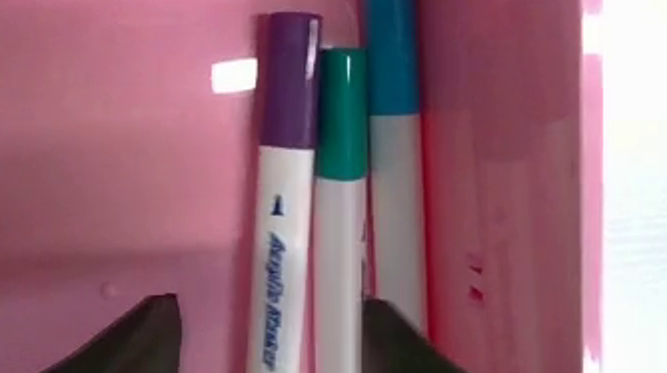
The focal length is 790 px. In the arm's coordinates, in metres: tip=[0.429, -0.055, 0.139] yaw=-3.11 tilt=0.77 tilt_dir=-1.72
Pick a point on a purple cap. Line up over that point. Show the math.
Purple cap: pixel (288, 66)
Where the gripper would land: (240, 272)
Gap right in the picture: about 0.011 m
Gap up in the picture: about 0.049 m
Picture right, in the arm's axes = (cos(yaw), sin(yaw)) = (cos(-3.11), sin(-3.11)) = (-1.000, -0.032)
Picture up, in the arm's axes = (-sin(yaw), cos(yaw)) = (0.032, -1.000)
Move = gap right * picture right + gap up * picture up = 0.011 * (-1.000, -0.032) + 0.049 * (0.032, -1.000) = (-0.009, -0.049) m
Goal = tip + move = (0.429, -0.055) + (-0.009, -0.049) = (0.420, -0.104) m
Length of the move = sqrt((-0.009)^2 + (-0.049)^2) = 0.050 m
Lined up to begin with (within 0.02 m)? 0.050 >= 0.02, so no
